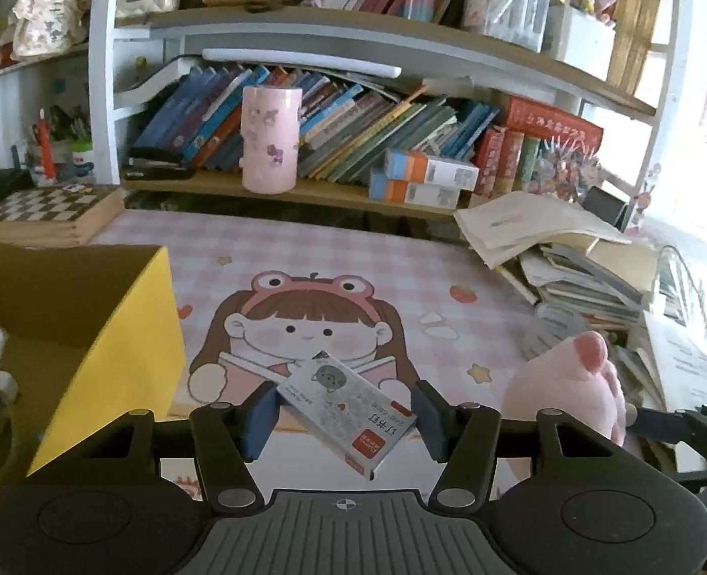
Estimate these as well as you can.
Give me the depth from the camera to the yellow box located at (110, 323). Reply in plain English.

0.173 metres.

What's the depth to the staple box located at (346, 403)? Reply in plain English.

0.138 metres.

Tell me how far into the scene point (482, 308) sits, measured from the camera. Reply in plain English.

0.446 metres from the camera.

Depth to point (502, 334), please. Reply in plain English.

0.409 metres, roughly.

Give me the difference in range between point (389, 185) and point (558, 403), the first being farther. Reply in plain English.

Point (389, 185) sits 0.411 metres further back.

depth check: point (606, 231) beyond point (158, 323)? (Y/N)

Y

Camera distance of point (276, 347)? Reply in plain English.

Somewhere near 0.345 metres.

